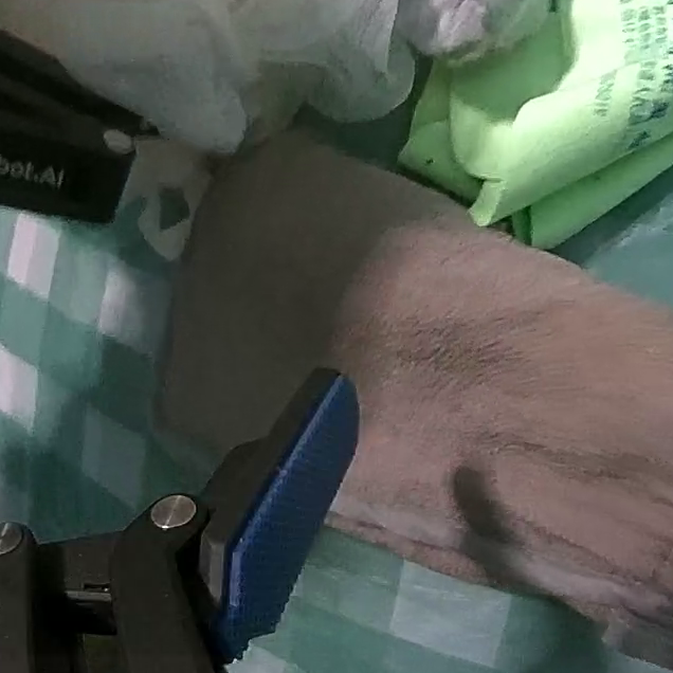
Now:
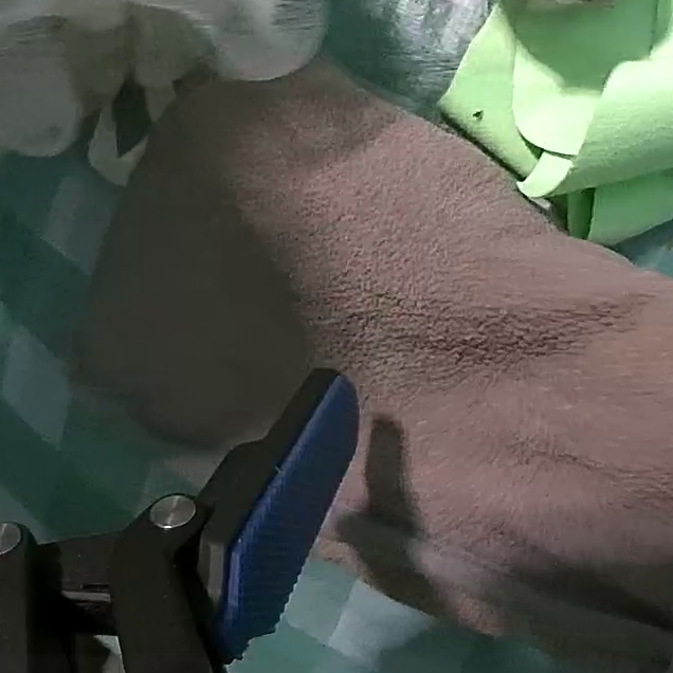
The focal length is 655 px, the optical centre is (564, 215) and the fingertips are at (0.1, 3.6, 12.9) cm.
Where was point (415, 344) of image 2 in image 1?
[403, 358]
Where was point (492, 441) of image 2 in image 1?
[473, 437]
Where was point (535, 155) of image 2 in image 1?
[478, 184]
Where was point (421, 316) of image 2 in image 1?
[409, 328]
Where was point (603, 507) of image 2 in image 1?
[568, 486]
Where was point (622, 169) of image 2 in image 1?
[545, 185]
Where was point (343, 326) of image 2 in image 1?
[353, 350]
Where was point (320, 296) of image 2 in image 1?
[330, 327]
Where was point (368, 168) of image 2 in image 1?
[355, 218]
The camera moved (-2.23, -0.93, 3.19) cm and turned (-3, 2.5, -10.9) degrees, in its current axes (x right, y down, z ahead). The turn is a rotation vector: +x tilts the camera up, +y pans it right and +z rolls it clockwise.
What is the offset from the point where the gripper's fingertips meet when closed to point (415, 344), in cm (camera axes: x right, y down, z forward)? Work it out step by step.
Match in image 1: (403, 358)
Lens distortion: small
Without the rotation = (403, 358) rotated by (3, -2.5, 10.9) degrees = (353, 288)
Shift in x = 353 − 415 = -62 px
Pixels from centre = 353 − 564 = -211 px
Depth = (focal length × move right − pixels from centre × move ahead) / shift = (655 × (-2.23) − (-211) × 3.19) / (-62) = (-1460.65 − (-673.09)) / (-62) = -787.56 / (-62) = 12.7 cm
Right of the camera = (x − centre x) × depth / focal length = (415 − 564) × 12.7 / 655 = -2.9 cm
Down from the camera = (y − centre y) × depth / focal length = (344 − 215) × 12.7 / 655 = 2.5 cm
From the fingertips = (right, down, depth) − fingertips = (-2.9, 2.5, 12.7) − (0.1, 3.6, 12.9) = (-3.0, -1.1, -0.2) cm
Between the fingers? maybe
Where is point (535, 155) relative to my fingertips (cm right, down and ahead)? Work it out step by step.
Match in image 1: (478, 184)
Lens distortion: small
Without the rotation = (478, 184) rotated by (3, -2.5, 10.9) degrees = (459, 131)
Shift in x = 459 − 535 = -76 px
Pixels from centre = 459 − 564 = -105 px
Depth = (focal length × move right − pixels from centre × move ahead) / shift = (655 × (-2.23) − (-105) × 3.19) / (-76) = (-1460.65 − (-334.95)) / (-76) = -1125.7 / (-76) = 14.8 cm
Right of the camera = (x − centre x) × depth / focal length = (535 − 564) × 14.8 / 655 = -0.7 cm
Down from the camera = (y − centre y) × depth / focal length = (155 − 215) × 14.8 / 655 = -1.4 cm
From the fingertips = (right, down, depth) − fingertips = (-0.7, -1.4, 14.8) − (0.1, 3.6, 12.9) = (-0.8, -5.0, 1.9) cm
Between the fingers? no
